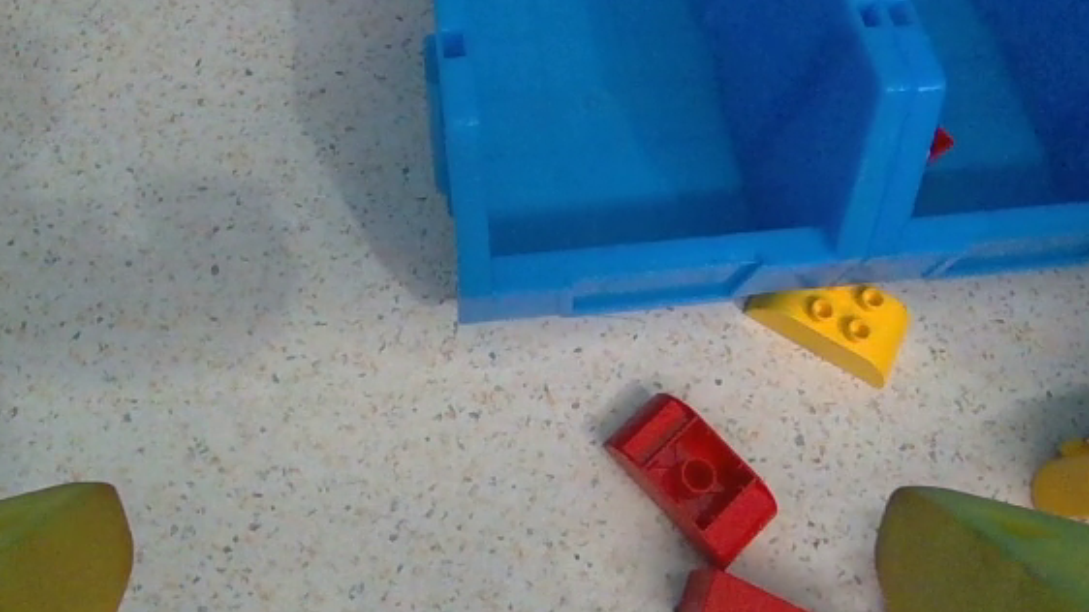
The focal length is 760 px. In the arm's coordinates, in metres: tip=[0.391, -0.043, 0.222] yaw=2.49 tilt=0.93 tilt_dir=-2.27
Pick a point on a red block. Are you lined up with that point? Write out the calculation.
Red block: at (675, 456)
Where the gripper would land, going straight down: (469, 587)
Gap right in the image ~ 0.078 m
Gap up in the image ~ 0.046 m
Image right, in the arm's axes = (cos(yaw), sin(yaw)) = (cos(2.49), sin(2.49)) = (-0.795, 0.606)
Image up, in the arm's axes = (-sin(yaw), cos(yaw)) = (-0.606, -0.795)
Move = gap right * image right + gap up * image up = 0.078 * (-0.795, 0.606) + 0.046 * (-0.606, -0.795) = (-0.090, 0.011) m
Target = tip + move = (0.391, -0.043) + (-0.090, 0.011) = (0.301, -0.032) m
Distance to move = sqrt((-0.090)**2 + 0.011**2) = 0.091 m
Lined up (within 0.02 m)? 0.091 >= 0.02, so no
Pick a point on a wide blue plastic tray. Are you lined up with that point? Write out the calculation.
Wide blue plastic tray: at (717, 0)
Where the gripper would land, going straight down: (469, 587)
Gap right in the image ~ 0.115 m
Gap up in the image ~ 0.257 m
Image right, in the arm's axes = (cos(yaw), sin(yaw)) = (cos(2.49), sin(2.49)) = (-0.795, 0.606)
Image up, in the arm's axes = (-sin(yaw), cos(yaw)) = (-0.606, -0.795)
Move = gap right * image right + gap up * image up = 0.115 * (-0.795, 0.606) + 0.257 * (-0.606, -0.795) = (-0.247, -0.135) m
Target = tip + move = (0.391, -0.043) + (-0.247, -0.135) = (0.144, -0.178) m
Distance to move = sqrt((-0.247)**2 + (-0.135)**2) = 0.281 m
Lined up (within 0.02 m)? 0.281 >= 0.02, so no
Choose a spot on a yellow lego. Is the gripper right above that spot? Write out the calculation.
Yellow lego: at (851, 328)
Where the gripper would land, going straight down: (469, 587)
Gap right in the image ~ 0.153 m
Gap up in the image ~ 0.096 m
Image right, in the arm's axes = (cos(yaw), sin(yaw)) = (cos(2.49), sin(2.49)) = (-0.795, 0.606)
Image up, in the arm's axes = (-sin(yaw), cos(yaw)) = (-0.606, -0.795)
Move = gap right * image right + gap up * image up = 0.153 * (-0.795, 0.606) + 0.096 * (-0.606, -0.795) = (-0.180, 0.016) m
Target = tip + move = (0.391, -0.043) + (-0.180, 0.016) = (0.211, -0.027) m
Distance to move = sqrt((-0.180)**2 + 0.016**2) = 0.181 m
Lined up (within 0.02 m)? 0.181 >= 0.02, so no
